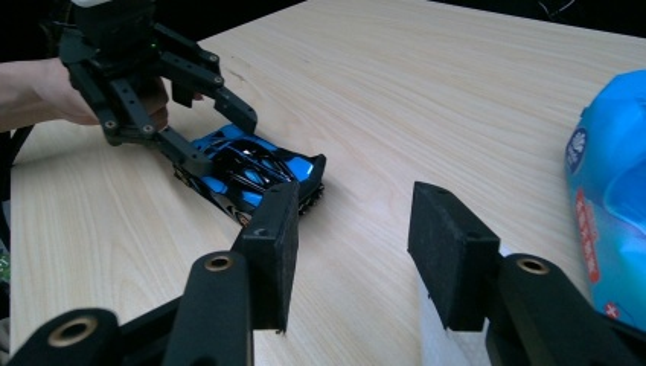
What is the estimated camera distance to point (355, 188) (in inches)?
9.96

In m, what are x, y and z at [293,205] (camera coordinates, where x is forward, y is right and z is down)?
(0.091, -0.008, 0.006)

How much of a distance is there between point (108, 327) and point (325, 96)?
329mm

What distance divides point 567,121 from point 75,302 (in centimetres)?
39.0

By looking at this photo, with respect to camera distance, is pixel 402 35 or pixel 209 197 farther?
pixel 402 35

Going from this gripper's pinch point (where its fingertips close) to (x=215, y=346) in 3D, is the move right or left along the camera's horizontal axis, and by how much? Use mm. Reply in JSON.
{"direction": "left", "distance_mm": 25}

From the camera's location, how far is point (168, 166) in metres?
0.309

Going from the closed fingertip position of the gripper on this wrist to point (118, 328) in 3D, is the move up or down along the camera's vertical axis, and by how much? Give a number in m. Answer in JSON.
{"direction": "down", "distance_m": 0.018}

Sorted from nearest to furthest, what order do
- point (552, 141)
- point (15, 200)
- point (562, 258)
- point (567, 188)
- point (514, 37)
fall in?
1. point (562, 258)
2. point (567, 188)
3. point (552, 141)
4. point (15, 200)
5. point (514, 37)

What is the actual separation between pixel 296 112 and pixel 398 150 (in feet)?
0.398

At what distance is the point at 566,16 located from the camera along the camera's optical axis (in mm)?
1492

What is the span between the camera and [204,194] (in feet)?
0.859

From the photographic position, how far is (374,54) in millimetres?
417

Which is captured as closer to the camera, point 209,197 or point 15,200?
point 209,197

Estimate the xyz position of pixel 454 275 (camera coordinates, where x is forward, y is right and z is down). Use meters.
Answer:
(0.073, 0.029, 0.020)

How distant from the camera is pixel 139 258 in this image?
0.770 feet

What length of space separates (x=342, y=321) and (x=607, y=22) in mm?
1989

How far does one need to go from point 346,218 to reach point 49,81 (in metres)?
0.257

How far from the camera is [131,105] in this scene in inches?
8.90

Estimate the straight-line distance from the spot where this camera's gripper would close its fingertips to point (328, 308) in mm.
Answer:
100

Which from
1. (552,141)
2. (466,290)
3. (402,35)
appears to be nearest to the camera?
(466,290)

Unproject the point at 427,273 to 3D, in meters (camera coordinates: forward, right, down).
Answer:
(0.089, 0.028, 0.024)

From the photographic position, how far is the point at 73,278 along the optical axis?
230mm

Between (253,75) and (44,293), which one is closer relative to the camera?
(44,293)

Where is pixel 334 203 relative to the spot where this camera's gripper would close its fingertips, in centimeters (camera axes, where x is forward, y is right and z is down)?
(13.3, 0.0, 0.9)

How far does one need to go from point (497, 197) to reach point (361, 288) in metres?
0.115

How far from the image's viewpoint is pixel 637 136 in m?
0.173
